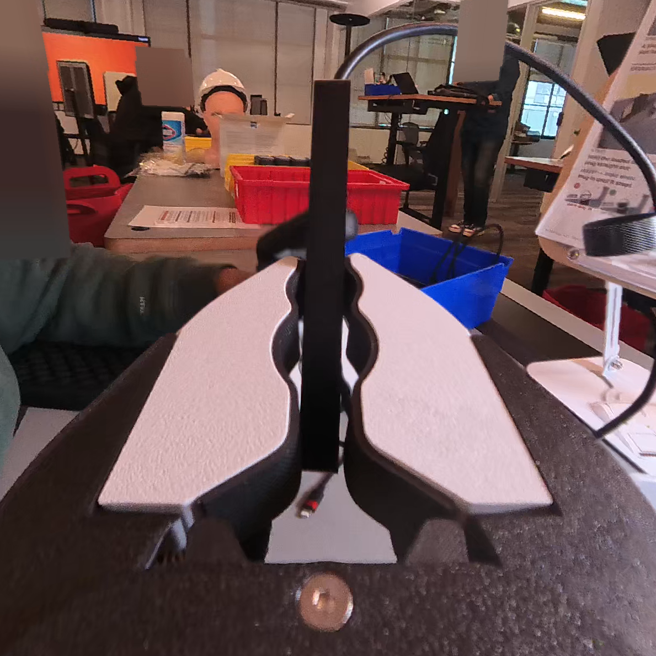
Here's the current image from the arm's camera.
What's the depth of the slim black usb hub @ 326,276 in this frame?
118 mm
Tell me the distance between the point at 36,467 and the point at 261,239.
343 mm
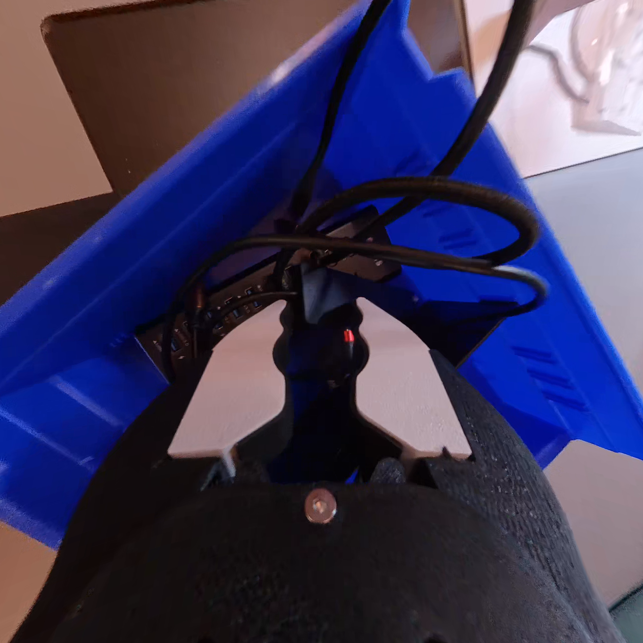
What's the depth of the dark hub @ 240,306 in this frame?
156 mm
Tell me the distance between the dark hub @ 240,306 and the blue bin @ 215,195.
64 mm
